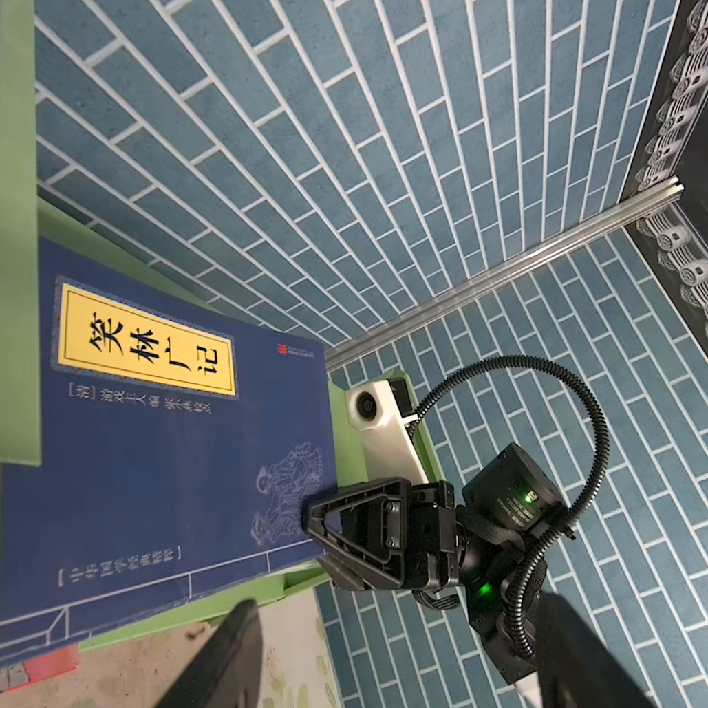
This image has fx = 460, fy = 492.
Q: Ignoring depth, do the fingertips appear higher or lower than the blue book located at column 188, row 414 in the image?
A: lower
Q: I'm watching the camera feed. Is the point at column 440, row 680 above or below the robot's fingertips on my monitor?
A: below
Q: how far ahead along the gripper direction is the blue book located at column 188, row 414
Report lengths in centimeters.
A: 12.6 cm
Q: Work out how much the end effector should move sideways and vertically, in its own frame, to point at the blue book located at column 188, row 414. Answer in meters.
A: left: 0.098 m and down: 0.039 m
